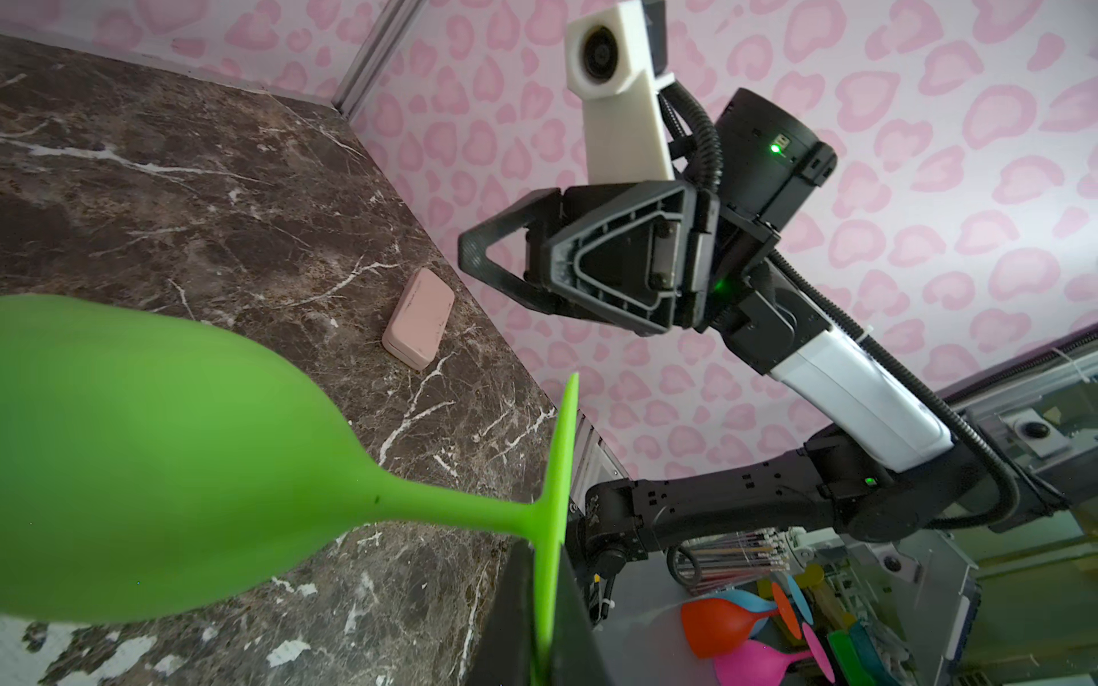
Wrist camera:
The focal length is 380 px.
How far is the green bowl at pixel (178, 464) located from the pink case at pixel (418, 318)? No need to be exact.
45 centimetres
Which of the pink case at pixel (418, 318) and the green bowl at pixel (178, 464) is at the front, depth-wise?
The green bowl
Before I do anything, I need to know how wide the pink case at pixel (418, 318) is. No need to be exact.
7 centimetres
